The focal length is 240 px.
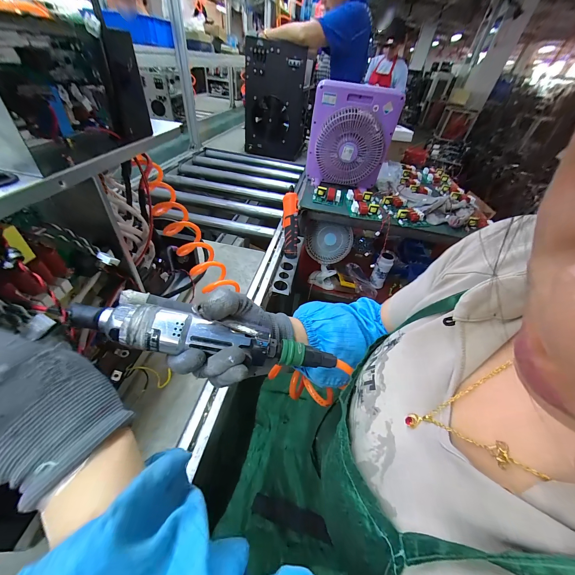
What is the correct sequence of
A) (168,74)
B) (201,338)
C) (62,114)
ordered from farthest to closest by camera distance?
1. (168,74)
2. (62,114)
3. (201,338)

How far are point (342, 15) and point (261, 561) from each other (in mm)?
1546

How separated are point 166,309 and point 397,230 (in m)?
0.860

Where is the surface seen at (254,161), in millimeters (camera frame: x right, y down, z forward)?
(-184, -691, 1331)

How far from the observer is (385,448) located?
0.204m

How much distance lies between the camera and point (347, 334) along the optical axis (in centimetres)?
30.8

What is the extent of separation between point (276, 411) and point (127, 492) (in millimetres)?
413

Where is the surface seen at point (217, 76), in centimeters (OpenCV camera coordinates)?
(-61.0, -184.5, 211.0)

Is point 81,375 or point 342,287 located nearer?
point 81,375

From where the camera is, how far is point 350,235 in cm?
104.0

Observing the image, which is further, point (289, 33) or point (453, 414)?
point (289, 33)

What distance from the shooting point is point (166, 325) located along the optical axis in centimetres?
21.9

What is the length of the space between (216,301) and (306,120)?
159.2 cm

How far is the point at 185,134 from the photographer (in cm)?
131.0

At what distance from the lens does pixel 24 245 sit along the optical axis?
0.222m

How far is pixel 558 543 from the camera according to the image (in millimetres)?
106

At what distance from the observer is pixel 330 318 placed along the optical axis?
31.7cm

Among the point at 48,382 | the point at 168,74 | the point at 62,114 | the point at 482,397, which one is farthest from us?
the point at 168,74

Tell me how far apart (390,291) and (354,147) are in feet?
2.244

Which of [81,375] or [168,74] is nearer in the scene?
[81,375]

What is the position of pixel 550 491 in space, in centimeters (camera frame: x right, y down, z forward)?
(12.8, 10.0, 11.8)

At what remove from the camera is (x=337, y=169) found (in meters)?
0.987

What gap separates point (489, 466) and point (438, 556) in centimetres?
5.8
